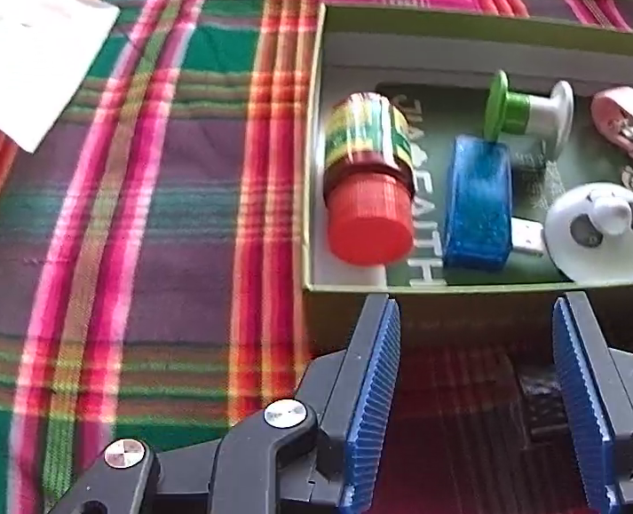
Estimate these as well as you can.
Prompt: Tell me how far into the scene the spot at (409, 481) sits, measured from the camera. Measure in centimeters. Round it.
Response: Approx. 15 centimeters

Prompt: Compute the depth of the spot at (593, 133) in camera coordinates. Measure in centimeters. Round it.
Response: Approx. 23 centimeters

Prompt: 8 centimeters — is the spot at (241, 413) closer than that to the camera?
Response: No

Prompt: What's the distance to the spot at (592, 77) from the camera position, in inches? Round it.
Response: Approx. 9 inches

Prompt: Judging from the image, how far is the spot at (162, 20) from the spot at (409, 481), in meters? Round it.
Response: Approx. 0.26 meters

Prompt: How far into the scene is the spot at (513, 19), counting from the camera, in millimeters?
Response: Approx. 222 millimeters

